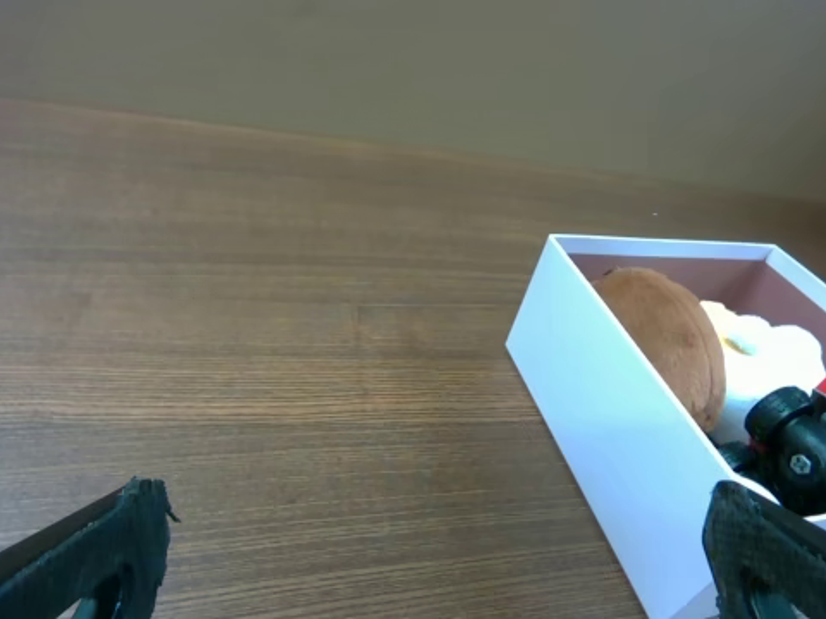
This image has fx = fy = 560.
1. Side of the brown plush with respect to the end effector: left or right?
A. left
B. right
B
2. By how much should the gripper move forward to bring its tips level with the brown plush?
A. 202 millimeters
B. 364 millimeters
A
